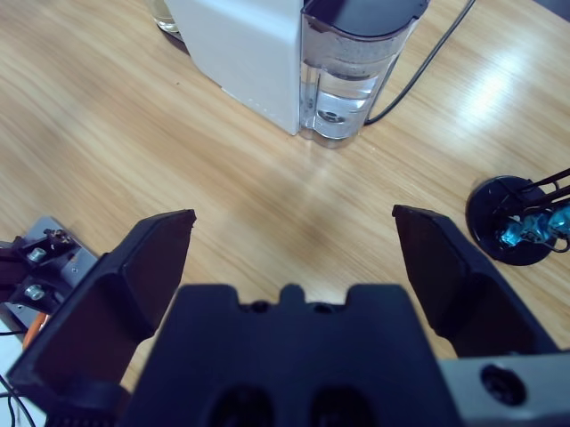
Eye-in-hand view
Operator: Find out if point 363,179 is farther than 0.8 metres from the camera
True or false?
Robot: False.
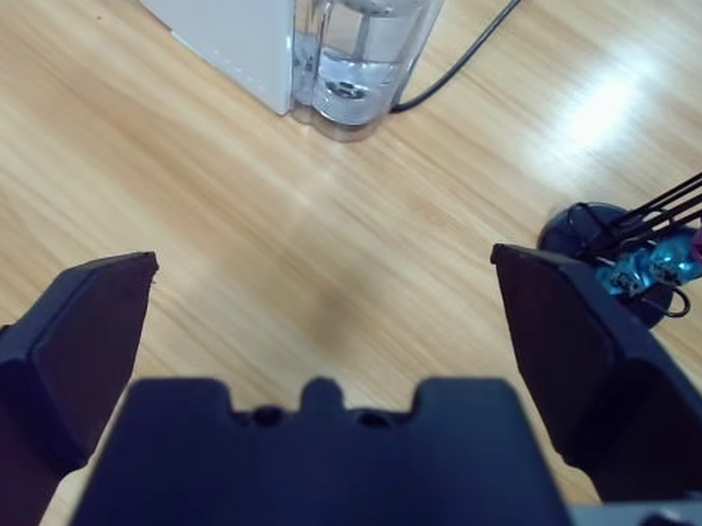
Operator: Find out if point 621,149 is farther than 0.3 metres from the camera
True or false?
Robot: True.
